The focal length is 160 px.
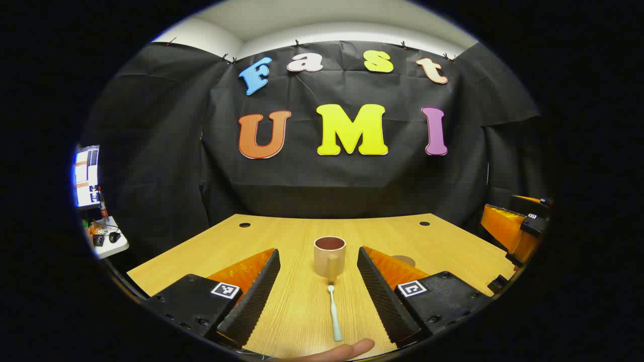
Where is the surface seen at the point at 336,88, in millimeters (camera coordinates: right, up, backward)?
(79, 559, -678)

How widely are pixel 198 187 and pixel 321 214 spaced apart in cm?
69.1

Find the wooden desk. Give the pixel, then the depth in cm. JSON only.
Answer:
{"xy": [282, 236], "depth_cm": 51.3}

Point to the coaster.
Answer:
(405, 260)

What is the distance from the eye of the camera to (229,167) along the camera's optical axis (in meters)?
0.722

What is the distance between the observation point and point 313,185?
0.711 metres

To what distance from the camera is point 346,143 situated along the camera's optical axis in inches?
27.05

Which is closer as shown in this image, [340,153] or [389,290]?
[389,290]

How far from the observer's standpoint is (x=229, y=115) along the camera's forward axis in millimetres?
698

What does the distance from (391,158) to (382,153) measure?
0.170 feet

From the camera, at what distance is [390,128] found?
66.8cm

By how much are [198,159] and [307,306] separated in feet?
2.963

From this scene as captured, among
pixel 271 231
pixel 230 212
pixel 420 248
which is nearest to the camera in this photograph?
pixel 420 248

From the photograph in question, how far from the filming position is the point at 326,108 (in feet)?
2.247

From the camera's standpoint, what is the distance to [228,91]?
0.684 m

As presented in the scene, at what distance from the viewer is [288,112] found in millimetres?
710

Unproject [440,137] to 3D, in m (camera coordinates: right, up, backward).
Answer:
(0.613, 0.282, -0.618)

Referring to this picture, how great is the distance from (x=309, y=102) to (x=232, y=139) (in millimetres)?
448

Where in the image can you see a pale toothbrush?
(334, 312)

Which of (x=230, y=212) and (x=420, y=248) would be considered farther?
(x=230, y=212)

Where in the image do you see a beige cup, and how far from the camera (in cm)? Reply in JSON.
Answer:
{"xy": [327, 252], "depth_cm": 28.2}
